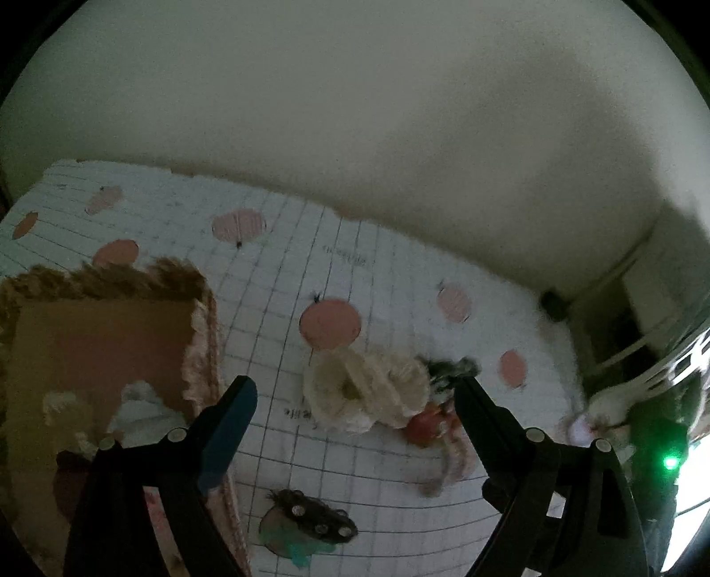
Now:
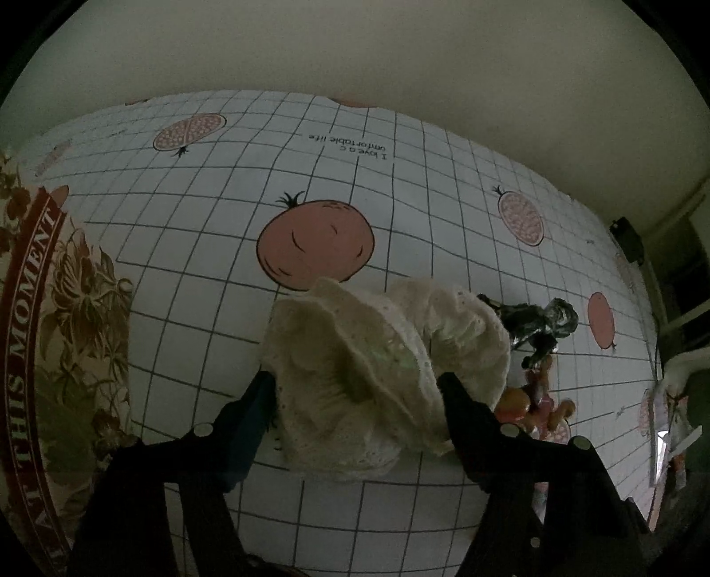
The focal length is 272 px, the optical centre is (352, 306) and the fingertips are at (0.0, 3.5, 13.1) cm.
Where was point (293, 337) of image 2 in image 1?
[323, 373]
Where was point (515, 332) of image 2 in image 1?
[436, 374]
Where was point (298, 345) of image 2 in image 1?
[324, 377]
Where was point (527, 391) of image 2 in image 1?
[437, 405]
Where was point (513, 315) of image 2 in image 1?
[433, 366]
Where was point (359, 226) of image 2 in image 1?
[353, 316]
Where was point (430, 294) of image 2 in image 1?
[389, 354]
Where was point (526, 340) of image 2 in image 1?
[440, 379]
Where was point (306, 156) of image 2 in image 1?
[323, 266]
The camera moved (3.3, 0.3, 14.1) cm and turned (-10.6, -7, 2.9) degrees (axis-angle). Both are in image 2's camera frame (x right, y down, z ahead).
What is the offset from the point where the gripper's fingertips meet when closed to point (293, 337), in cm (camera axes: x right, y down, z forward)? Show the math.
In image 1: (323, 373)
Lens distortion: small
Without the rotation = (323, 373) rotated by (10.6, 7, -2.9) degrees = (359, 322)
Disparity in x = 359 − 293 = 66 px
Pixels from centre = 359 − 352 = 7 px
Depth = (focal length × move right − pixels from centre × move ahead) ÷ disparity = (272 × 3.3 − 7 × 14.1) ÷ 66 = (897.6 − 98.7) ÷ 66 = 798.9 ÷ 66 = 12.1 cm
Right of the camera = (x − centre x) × depth ÷ focal length = (293 − 352) × 12.1 ÷ 272 = -2.6 cm
Down from the camera = (y − centre y) × depth ÷ focal length = (337 − 306) × 12.1 ÷ 272 = 1.4 cm
From the fingertips = (right, down, depth) − fingertips = (-2.6, 1.4, 12.1) − (0.0, 3.5, 13.1) = (-2.6, -2.1, -1.0) cm
Between the fingers? no
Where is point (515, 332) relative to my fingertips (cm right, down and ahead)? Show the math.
In image 1: (436, 374)
Lens distortion: too large to triangulate
Estimated depth ≈ 12.9 cm
Right of the camera ≈ 8.9 cm
Down from the camera ≈ 1.4 cm
From the fingertips = (right, down, depth) − fingertips = (8.9, 1.4, 12.9) − (0.0, 3.5, 13.1) = (8.9, -2.1, -0.2) cm
Between the fingers? no
